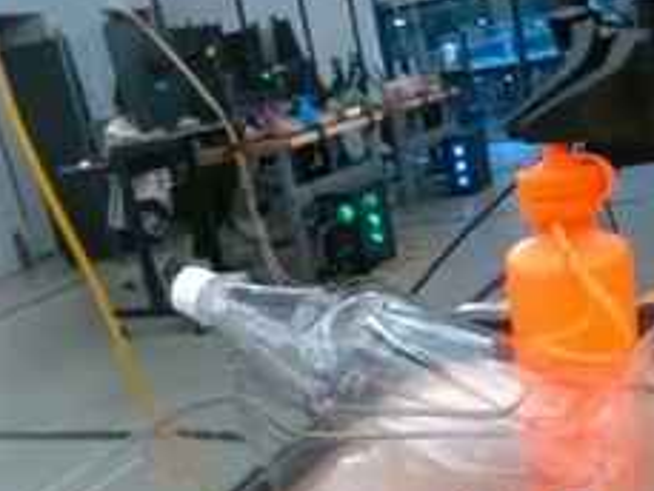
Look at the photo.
Input: Give me the width of the orange bottle, please. Use mm. No need to be exact. Number only.
Output: 70
Input: Next: overall length of the orange bottle. Use mm. No need to be exact. Number only.
Output: 180
